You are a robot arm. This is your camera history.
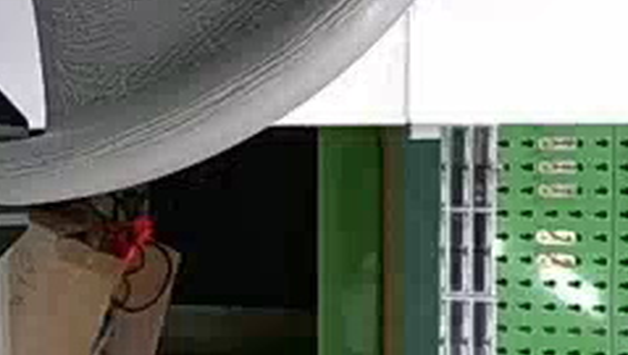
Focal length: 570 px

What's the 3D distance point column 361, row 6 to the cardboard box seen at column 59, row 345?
Approximately 75.5 centimeters
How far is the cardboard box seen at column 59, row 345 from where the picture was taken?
Approximately 73.0 centimeters
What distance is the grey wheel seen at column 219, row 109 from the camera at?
Approximately 11.5 centimeters
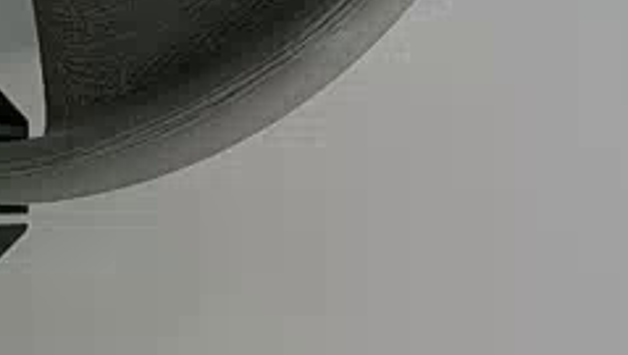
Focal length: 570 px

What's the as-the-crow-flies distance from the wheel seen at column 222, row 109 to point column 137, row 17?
Approximately 4.2 centimeters
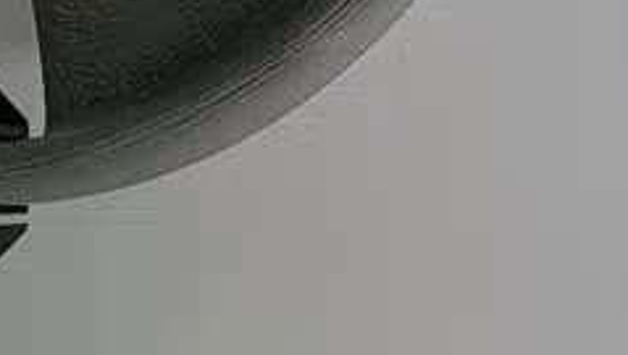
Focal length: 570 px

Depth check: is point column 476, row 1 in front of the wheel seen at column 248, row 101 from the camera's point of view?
No
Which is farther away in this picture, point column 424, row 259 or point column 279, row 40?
Point column 424, row 259
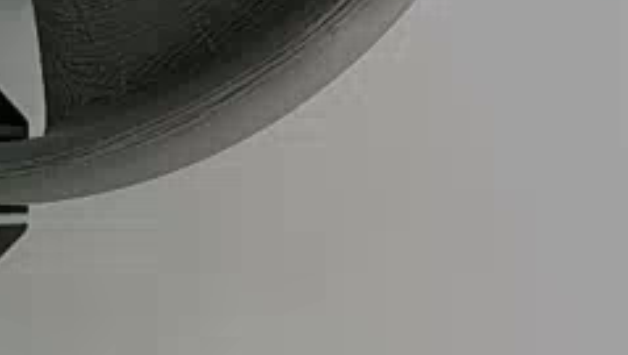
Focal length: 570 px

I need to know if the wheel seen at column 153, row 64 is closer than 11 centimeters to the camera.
No
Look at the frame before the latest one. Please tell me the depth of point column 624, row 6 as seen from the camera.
Approximately 35.5 centimeters
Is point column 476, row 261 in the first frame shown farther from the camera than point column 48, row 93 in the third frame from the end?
Yes
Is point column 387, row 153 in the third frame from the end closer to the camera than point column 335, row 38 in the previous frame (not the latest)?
No
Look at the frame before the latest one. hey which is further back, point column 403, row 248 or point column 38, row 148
Point column 403, row 248
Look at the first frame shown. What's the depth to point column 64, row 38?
Approximately 13.8 centimeters
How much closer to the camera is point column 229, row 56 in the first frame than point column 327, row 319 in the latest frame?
20.0 centimeters
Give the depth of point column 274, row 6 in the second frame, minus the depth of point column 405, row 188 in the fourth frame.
-18.9 centimeters
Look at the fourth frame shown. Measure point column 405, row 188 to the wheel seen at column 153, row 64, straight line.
Approximately 21.2 centimeters
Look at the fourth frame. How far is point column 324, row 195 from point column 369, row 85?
Approximately 6.8 centimeters
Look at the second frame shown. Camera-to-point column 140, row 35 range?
Approximately 13.7 centimeters
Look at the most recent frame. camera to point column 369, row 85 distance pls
Approximately 32.7 centimeters
